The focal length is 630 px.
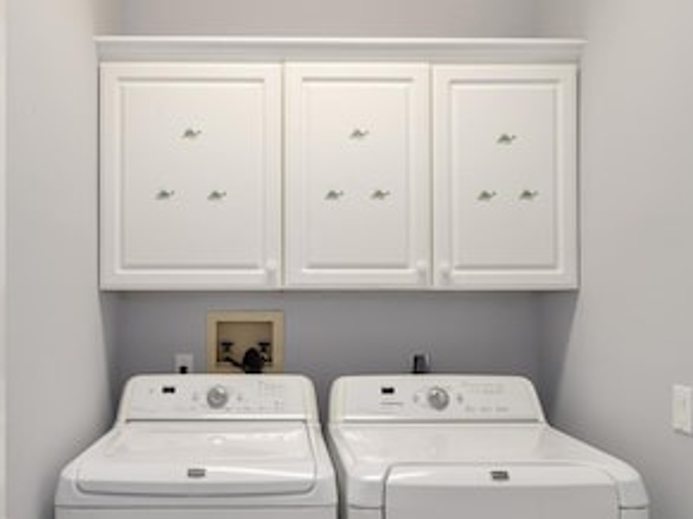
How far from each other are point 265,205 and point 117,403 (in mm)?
893

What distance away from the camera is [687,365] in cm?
165

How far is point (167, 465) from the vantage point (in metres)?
1.52

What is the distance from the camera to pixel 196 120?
6.81ft

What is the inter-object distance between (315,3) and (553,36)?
0.88m

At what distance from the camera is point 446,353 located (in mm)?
2442

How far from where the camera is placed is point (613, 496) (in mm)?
1573

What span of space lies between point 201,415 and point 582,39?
1757mm

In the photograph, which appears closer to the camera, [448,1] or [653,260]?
[653,260]

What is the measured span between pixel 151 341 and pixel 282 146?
87cm

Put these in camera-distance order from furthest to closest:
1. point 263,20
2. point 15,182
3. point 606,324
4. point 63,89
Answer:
point 263,20 > point 606,324 > point 63,89 > point 15,182

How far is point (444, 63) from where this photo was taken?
2203 millimetres

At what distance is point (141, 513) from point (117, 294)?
990 mm

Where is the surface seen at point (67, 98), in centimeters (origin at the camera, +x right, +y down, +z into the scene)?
(-78, -44, 171)

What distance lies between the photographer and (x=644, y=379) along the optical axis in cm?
183

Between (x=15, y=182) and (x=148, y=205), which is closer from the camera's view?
(x=15, y=182)

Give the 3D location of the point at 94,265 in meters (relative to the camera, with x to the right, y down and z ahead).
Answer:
(-0.81, 0.02, 1.94)

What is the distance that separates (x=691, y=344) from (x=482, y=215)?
763 mm

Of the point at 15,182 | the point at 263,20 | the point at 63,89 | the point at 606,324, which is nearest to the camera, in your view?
the point at 15,182

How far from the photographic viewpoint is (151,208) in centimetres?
204

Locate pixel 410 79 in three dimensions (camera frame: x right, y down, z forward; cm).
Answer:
(20, -59, 218)

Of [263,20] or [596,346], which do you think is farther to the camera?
[263,20]

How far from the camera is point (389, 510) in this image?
4.96 ft
